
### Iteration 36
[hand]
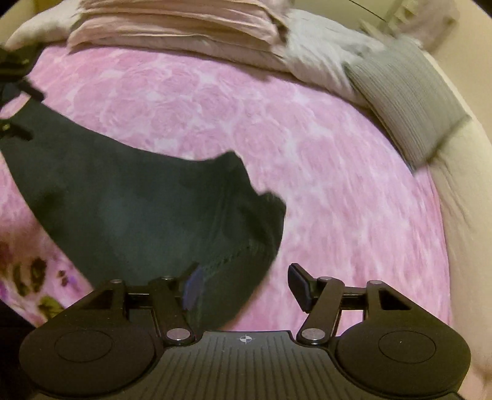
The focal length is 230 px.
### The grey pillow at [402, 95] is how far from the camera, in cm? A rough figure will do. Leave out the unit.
52

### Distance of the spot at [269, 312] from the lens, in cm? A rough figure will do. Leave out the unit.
35


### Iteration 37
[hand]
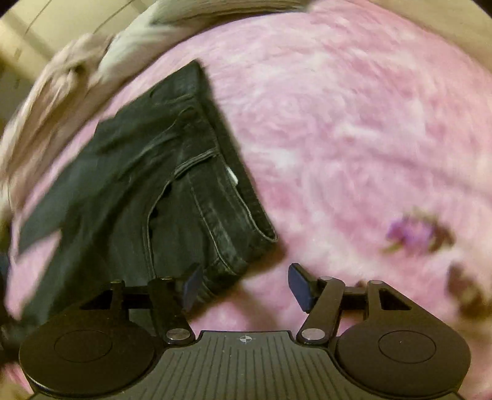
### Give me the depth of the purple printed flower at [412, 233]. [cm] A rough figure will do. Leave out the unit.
13

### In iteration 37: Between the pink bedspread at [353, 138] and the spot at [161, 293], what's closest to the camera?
spot at [161, 293]

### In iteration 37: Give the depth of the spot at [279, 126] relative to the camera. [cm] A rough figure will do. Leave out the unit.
23


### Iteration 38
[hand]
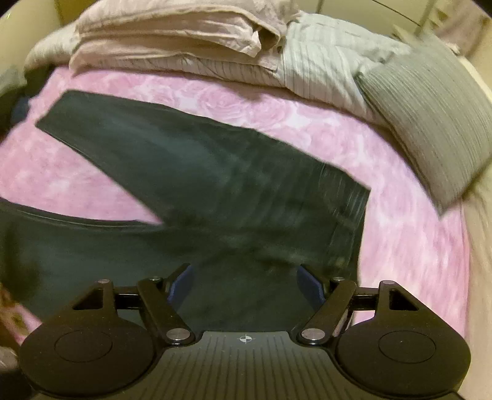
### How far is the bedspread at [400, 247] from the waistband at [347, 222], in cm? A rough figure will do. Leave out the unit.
14

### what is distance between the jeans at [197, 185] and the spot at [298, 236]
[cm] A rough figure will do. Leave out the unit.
18

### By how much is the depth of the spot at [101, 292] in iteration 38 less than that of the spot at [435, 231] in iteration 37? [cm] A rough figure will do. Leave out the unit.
5

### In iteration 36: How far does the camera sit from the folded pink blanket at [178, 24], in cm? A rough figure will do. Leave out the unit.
50

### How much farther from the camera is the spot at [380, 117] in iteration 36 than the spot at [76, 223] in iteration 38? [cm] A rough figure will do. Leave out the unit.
26

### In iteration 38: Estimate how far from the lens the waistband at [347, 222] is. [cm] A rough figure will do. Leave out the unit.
37

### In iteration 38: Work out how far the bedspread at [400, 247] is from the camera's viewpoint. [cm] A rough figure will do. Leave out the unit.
37

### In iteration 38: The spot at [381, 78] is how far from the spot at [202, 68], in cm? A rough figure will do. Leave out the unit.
44

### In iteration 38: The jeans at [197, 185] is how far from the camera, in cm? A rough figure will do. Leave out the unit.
38

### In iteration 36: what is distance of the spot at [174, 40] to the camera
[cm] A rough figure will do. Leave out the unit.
54

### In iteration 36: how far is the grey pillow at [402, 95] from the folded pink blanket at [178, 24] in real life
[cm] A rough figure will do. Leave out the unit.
71

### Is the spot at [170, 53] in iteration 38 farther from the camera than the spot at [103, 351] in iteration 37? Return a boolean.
true

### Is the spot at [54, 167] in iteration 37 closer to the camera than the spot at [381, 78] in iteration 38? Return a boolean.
false

